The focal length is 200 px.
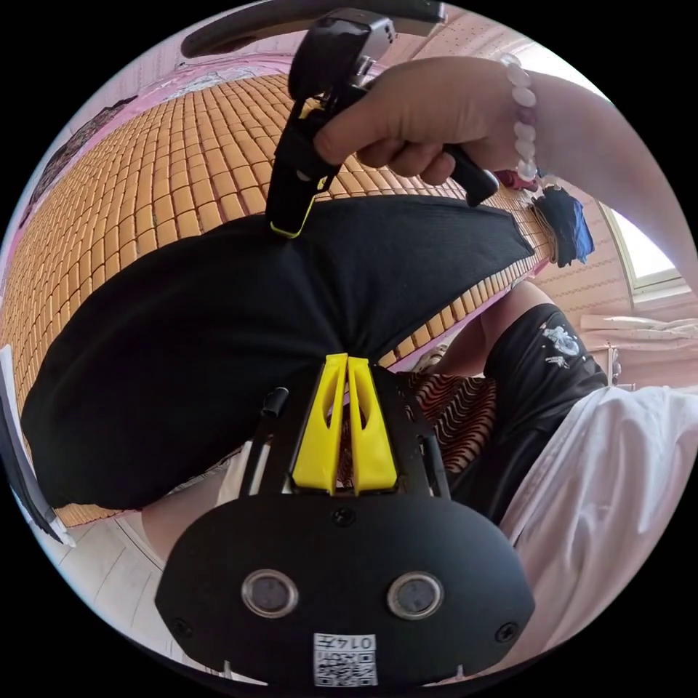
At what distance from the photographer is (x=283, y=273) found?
163 mm

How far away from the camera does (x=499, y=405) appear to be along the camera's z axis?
26.4cm

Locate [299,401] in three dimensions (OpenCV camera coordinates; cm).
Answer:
(-2.3, 2.0, 8.8)

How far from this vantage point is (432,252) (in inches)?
8.88

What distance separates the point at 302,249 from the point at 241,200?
0.336 ft

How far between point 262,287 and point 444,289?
20.2 centimetres

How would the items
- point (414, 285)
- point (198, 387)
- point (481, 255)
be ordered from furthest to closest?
point (481, 255), point (414, 285), point (198, 387)

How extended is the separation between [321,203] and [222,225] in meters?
0.10

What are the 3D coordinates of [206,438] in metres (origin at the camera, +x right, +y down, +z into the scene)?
(-0.123, 0.070, 0.139)

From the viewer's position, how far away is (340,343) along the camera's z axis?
0.590 ft

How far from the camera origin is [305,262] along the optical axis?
17.1cm

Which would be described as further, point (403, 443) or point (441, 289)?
point (441, 289)

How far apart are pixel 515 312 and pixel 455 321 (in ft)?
0.76

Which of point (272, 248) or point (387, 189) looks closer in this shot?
point (272, 248)

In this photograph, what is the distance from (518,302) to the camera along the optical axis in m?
0.34

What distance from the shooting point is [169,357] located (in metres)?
0.13

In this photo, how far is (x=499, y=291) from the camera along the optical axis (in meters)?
0.29

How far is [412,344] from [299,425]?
0.549ft

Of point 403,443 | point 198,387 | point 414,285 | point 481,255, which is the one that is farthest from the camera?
point 481,255

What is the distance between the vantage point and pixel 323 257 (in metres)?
0.18

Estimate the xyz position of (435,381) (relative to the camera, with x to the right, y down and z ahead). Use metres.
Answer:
(0.183, 0.056, 0.425)

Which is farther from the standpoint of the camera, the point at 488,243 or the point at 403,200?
the point at 488,243

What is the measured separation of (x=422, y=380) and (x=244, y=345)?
0.41 meters
